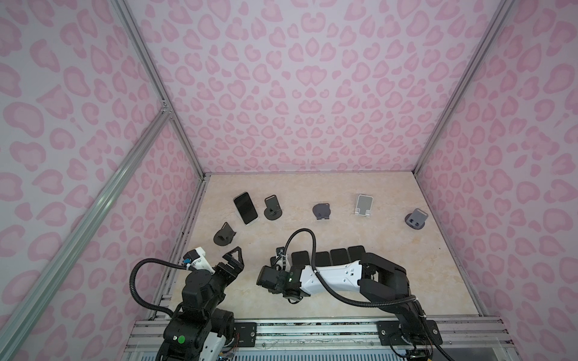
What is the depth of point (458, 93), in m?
0.905
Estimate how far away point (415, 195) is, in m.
1.145
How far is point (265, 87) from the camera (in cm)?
91.8
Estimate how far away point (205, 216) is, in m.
1.053
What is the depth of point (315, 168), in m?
1.254
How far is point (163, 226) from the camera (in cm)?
94.0
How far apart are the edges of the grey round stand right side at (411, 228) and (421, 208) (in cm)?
9.4
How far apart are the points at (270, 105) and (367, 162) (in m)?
0.595
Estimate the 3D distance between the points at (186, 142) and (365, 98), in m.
0.839
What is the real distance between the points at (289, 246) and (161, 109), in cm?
74.7
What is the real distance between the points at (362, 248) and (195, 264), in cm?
64.0
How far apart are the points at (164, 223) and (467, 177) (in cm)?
127.0
